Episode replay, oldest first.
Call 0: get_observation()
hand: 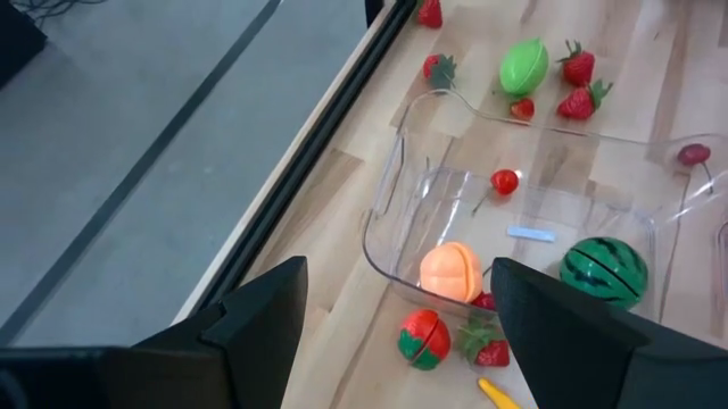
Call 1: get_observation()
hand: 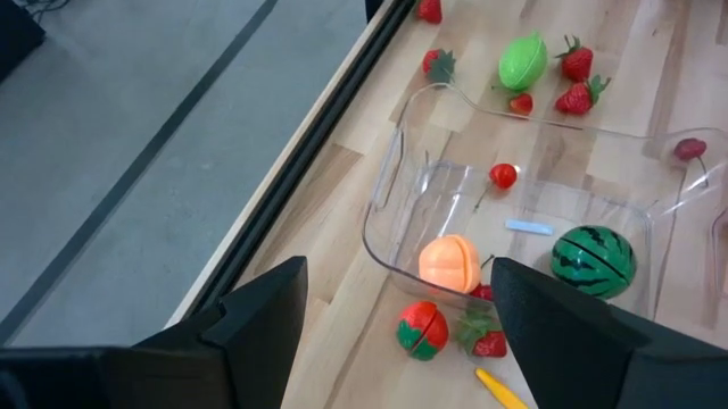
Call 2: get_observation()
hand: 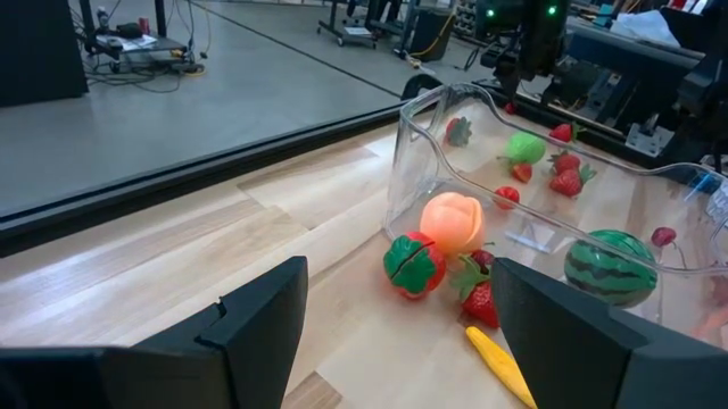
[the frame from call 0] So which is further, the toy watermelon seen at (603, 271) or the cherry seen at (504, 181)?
the cherry
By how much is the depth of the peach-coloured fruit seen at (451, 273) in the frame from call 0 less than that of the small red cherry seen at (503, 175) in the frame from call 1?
0.064 meters
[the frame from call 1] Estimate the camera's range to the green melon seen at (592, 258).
0.289 meters
